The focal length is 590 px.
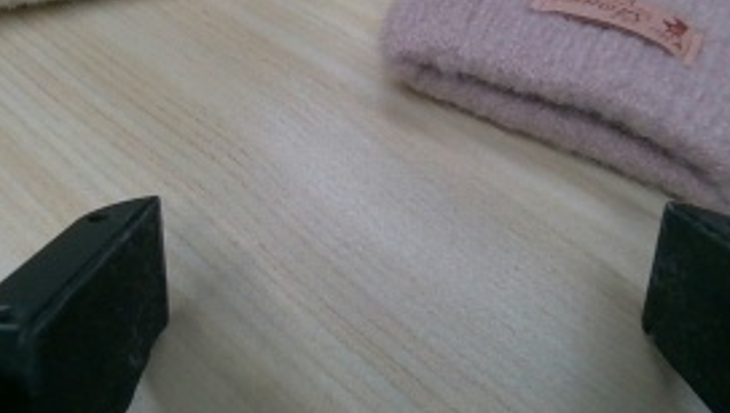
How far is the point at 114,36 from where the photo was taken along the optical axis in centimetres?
12.9

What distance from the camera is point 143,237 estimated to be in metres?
0.076

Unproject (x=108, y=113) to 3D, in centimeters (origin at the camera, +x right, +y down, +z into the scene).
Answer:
(-5.4, -1.9, 12.0)

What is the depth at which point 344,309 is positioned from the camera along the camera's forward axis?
102 mm

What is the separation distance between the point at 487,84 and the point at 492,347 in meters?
0.048

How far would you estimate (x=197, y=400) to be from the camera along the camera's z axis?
9.5 centimetres

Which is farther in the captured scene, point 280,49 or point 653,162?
point 280,49

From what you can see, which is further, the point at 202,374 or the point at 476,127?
the point at 476,127

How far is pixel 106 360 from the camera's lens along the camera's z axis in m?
0.068

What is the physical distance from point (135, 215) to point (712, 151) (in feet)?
0.304

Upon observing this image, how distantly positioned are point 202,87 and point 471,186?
0.197 ft

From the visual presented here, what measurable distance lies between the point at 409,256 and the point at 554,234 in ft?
0.091

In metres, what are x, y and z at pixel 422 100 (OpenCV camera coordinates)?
(0.012, -0.022, 0.123)

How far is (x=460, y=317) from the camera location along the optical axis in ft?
0.336

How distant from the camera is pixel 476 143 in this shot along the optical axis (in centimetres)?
11.9

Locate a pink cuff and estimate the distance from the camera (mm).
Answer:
(615, 52), 107 mm

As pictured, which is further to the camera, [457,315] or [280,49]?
[280,49]

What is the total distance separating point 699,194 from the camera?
0.108 meters
